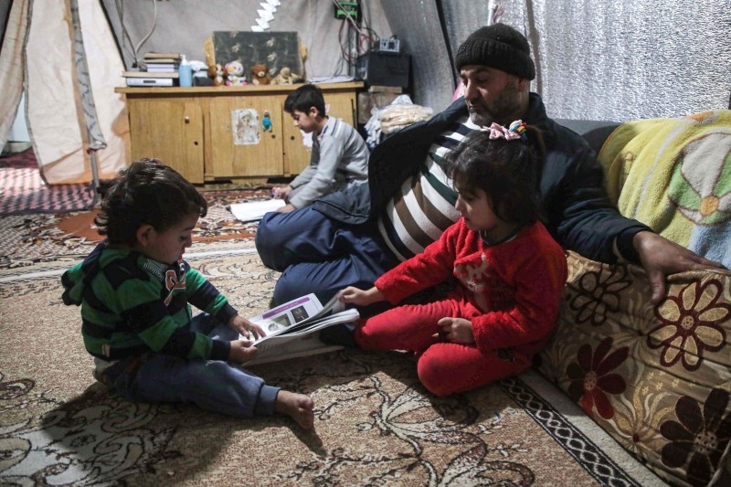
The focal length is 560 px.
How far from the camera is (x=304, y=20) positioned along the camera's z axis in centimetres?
434

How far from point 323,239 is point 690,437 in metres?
1.06

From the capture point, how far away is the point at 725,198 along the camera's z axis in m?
1.10

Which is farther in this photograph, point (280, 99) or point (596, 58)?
point (280, 99)

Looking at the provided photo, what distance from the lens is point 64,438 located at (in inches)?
44.1

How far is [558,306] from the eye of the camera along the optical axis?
1.23 m

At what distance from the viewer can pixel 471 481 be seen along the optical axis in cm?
98

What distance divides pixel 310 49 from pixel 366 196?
3.04 m

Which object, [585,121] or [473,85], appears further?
[585,121]

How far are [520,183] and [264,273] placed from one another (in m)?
1.19

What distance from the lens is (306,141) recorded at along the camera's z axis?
385 cm

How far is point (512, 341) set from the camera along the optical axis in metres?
1.20

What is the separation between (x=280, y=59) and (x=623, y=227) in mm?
3510

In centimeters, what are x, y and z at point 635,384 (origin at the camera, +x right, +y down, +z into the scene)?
(52, 27, 108)

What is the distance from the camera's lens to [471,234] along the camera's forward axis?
1.30 metres

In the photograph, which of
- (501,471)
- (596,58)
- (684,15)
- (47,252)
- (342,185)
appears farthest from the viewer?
(342,185)

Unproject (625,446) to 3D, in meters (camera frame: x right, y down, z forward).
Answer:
(0.50, 0.39, 1.06)

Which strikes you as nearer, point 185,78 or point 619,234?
point 619,234

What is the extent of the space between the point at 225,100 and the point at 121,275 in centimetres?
304

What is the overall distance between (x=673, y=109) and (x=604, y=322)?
742 millimetres

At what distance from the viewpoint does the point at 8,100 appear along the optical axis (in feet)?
11.5

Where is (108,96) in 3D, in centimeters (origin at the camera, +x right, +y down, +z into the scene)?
(-189, -108, 409)

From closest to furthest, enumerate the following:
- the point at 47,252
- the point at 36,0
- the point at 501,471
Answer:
the point at 501,471
the point at 47,252
the point at 36,0
